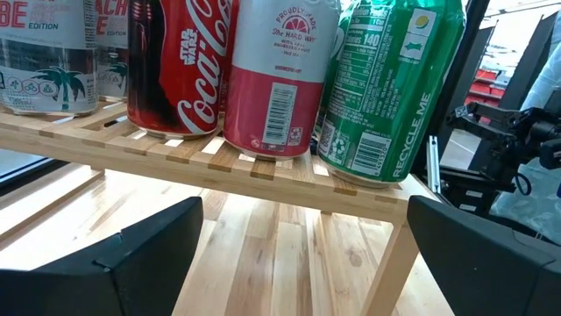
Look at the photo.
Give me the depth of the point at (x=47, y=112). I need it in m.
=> Around 0.194 m.
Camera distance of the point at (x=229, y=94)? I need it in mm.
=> About 196 mm.
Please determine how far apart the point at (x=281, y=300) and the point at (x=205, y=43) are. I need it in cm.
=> Around 26.2 cm.
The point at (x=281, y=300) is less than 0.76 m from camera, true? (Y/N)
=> Y
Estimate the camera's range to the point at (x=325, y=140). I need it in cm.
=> Around 19.2 cm.
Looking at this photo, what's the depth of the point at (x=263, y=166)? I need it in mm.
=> Depth: 191 mm.
